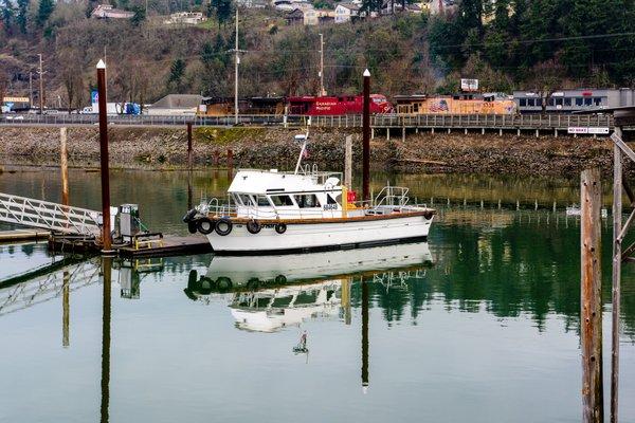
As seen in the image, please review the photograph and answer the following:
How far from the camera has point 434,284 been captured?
41.0 metres

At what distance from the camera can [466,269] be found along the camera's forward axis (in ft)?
145

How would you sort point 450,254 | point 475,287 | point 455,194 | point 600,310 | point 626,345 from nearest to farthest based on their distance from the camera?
point 600,310, point 626,345, point 475,287, point 450,254, point 455,194

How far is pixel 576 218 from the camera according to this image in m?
58.8

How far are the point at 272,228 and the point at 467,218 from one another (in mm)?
17850

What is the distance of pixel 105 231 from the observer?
44094mm

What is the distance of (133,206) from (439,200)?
2691cm

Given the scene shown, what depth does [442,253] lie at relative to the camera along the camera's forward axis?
48.1 metres

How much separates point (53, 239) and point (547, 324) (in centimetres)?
2311

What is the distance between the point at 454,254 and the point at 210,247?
11.2m

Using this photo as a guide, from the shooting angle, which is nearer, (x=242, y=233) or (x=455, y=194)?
(x=242, y=233)

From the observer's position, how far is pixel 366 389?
26953mm

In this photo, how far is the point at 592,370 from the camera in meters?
20.5

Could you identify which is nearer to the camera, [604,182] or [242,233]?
[242,233]

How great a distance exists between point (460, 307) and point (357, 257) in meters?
10.2

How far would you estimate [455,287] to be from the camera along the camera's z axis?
133ft

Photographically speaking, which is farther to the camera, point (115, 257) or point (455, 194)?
point (455, 194)

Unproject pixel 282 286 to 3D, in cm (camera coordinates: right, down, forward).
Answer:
(-137, 289, 4041)

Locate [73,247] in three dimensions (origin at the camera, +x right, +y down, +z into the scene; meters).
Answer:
(-10.74, 1.61, 45.88)

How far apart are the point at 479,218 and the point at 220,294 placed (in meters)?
24.1

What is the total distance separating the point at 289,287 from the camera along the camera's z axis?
132ft

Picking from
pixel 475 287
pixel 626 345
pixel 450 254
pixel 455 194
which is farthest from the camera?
pixel 455 194

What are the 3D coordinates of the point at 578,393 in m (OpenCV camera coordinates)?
(6.60, 4.62, 26.34)
